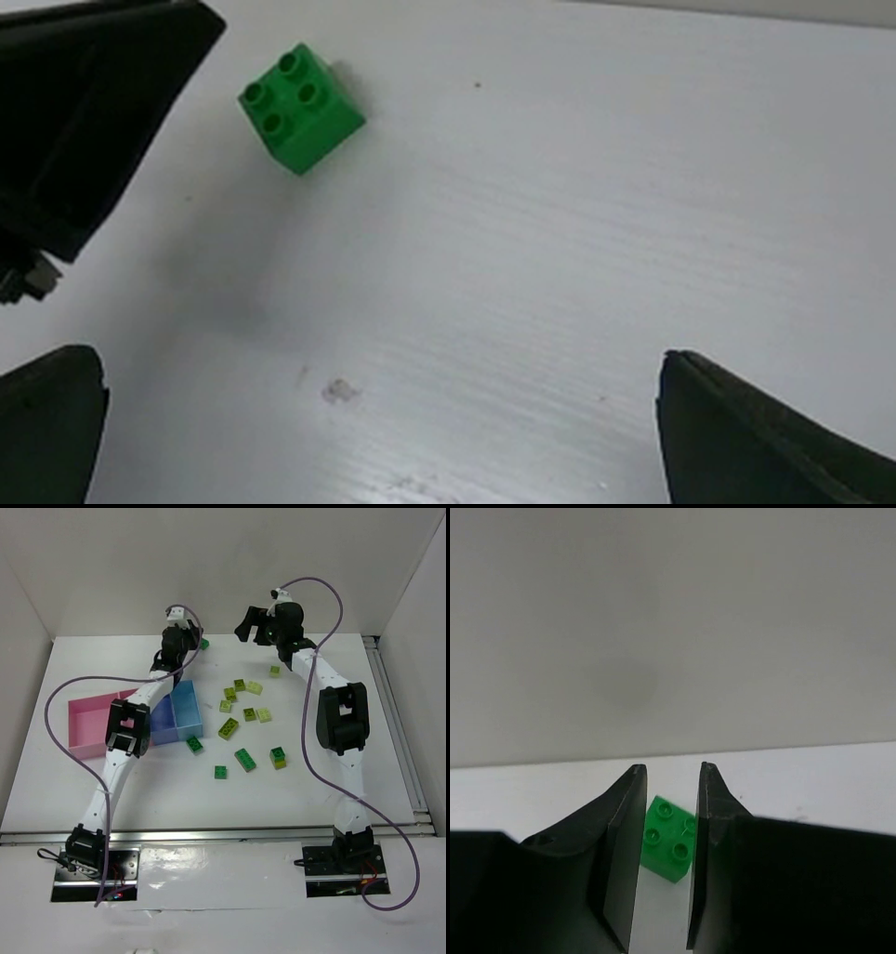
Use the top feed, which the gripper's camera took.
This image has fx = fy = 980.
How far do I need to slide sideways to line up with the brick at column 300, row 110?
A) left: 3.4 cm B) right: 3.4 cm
A
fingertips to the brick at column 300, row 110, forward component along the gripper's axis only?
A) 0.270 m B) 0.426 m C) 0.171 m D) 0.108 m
C
